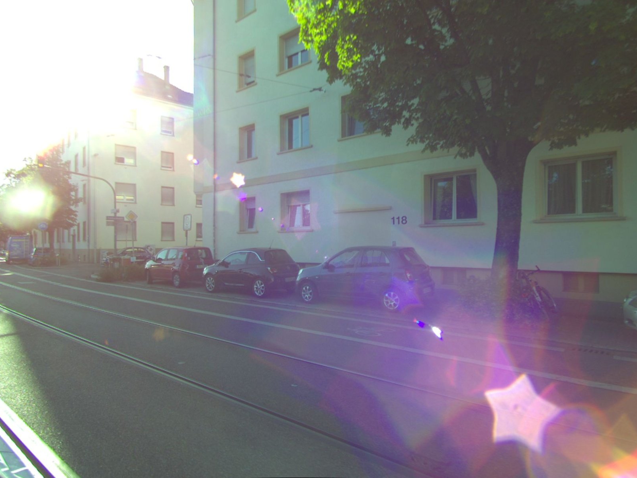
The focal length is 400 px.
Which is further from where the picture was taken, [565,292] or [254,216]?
[254,216]

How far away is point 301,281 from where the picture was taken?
11.0m

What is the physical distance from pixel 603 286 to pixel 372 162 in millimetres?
7134

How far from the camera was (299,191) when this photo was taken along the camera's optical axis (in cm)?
1570

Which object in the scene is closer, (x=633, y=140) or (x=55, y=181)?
(x=633, y=140)

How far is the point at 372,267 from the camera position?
31.6 feet

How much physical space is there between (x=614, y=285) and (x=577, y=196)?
226 cm

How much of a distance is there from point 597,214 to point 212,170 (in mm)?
15268

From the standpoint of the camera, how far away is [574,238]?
9923mm

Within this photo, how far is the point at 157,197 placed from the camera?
3527cm

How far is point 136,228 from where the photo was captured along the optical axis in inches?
1337

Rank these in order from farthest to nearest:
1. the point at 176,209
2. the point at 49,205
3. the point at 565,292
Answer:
the point at 176,209 > the point at 49,205 > the point at 565,292

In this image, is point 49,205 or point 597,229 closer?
point 597,229

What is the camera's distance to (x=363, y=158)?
1366cm

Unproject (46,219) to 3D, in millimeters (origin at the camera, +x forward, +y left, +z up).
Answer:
(29483, 20751, 1421)

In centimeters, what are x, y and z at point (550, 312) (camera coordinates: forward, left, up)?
(779, -442, -138)

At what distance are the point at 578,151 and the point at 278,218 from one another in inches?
403

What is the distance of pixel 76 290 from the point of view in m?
14.0

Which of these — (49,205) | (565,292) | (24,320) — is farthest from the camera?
(49,205)

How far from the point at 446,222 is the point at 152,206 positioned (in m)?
29.8

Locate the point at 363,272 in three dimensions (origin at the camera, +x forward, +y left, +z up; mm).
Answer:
(9716, -1085, -783)

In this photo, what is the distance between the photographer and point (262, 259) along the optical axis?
470 inches

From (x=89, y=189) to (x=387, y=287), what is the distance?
30614 mm
